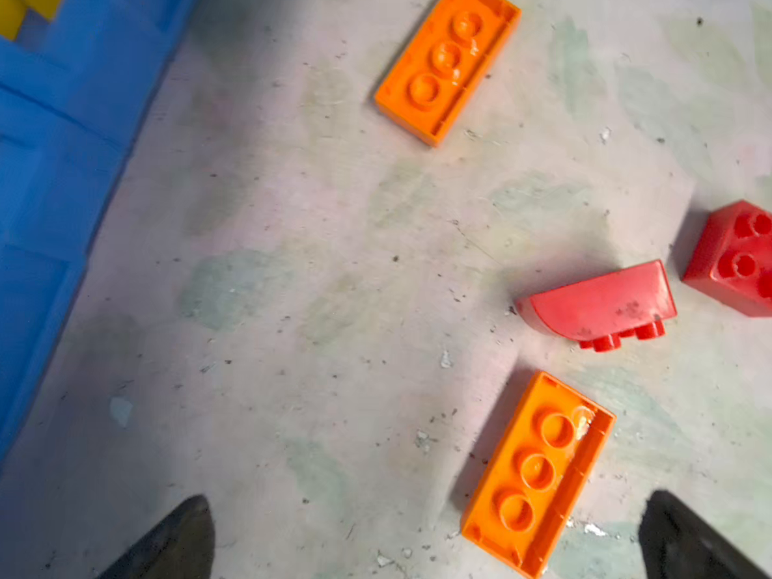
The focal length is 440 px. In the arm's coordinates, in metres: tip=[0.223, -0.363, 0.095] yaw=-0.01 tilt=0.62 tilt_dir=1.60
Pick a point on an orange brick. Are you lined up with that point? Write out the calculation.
Orange brick: at (430, 84)
Where the gripper would land, going straight down: (432, 416)
Offset right in the image ≈ 0.000 m
Offset up in the image ≈ 0.128 m
Image right, in the arm's axes = (cos(yaw), sin(yaw)) = (cos(-0.01), sin(-0.01)) = (1.000, -0.010)
Image up, in the arm's axes = (-sin(yaw), cos(yaw)) = (0.010, 1.000)
Move = offset right × image right + offset up × image up = 0.000 × (1.000, -0.010) + 0.128 × (0.010, 1.000) = (0.001, 0.128) m
Goal = tip + move = (0.223, -0.363) + (0.001, 0.128) = (0.224, -0.235) m
Distance to move = √(0.001² + 0.128²) = 0.128 m
Lined up (within 0.02 m)? 0.128 ≥ 0.02, so no
